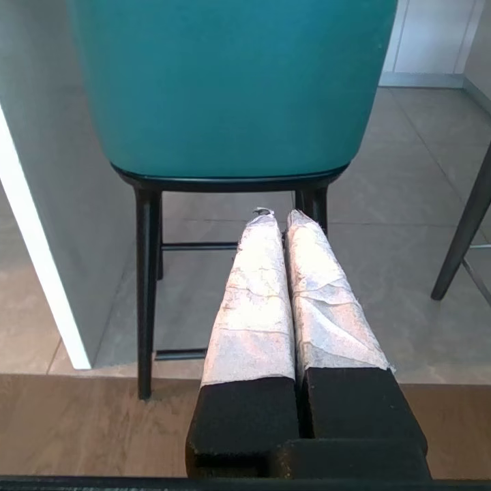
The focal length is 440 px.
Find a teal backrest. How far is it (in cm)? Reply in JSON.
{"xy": [232, 80], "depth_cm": 51.3}
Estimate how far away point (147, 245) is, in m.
0.757
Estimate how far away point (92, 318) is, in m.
1.029
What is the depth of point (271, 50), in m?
0.489
